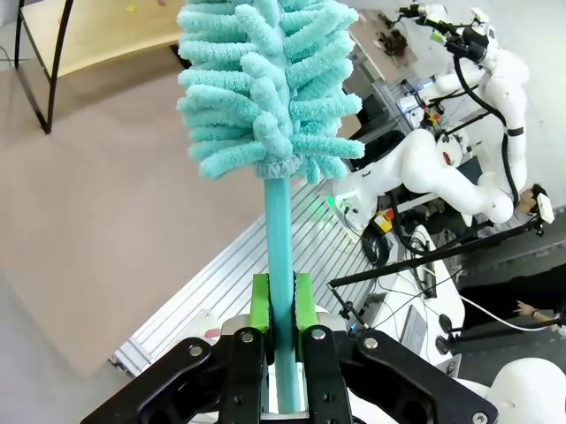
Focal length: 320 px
Depth-wise, which is further back, the duster at pixel 265,88 or point 133,191?
Answer: point 133,191
Straight-line distance, point 262,96 to the duster at pixel 265,88? In millimetres, please. Roughly is fine.
Answer: 3
Does point 37,208 sit beyond the 190 millimetres mark from the camera?
Answer: Yes.
Which one is farther, camera-wise: point 64,54 or point 262,96?
Answer: point 64,54
i need the depth for point 538,366
In millimetres, please. Roughly is fine.
Answer: 259
camera to point 331,223 distance pls
In millimetres, please. Roughly is fine.
Answer: 1130
Estimate the camera's range to point 411,40. In millimetres, please. Roughly is fine.
Answer: 2900
distance from point 37,208 to point 538,366? In millimetres, please. Roughly is fine.
Answer: 769
